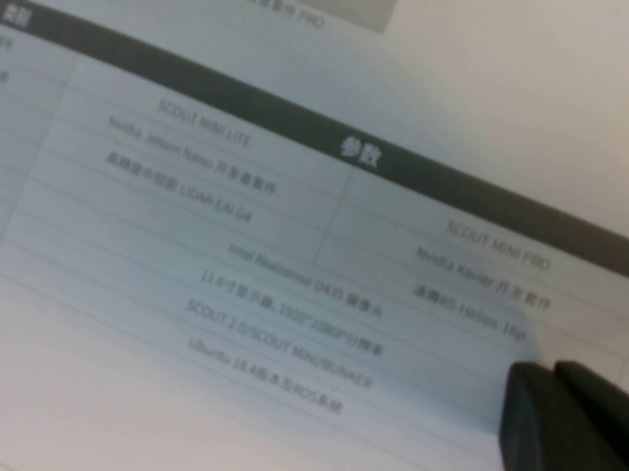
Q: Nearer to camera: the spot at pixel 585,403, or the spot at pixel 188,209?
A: the spot at pixel 585,403
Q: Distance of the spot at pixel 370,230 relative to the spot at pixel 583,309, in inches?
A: ~1.9 inches
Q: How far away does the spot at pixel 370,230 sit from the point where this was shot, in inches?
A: ~5.1 inches
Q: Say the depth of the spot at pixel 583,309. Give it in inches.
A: ~4.9 inches
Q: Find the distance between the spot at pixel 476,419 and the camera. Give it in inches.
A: ~4.9 inches
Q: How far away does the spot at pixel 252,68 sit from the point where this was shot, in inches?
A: ~5.3 inches
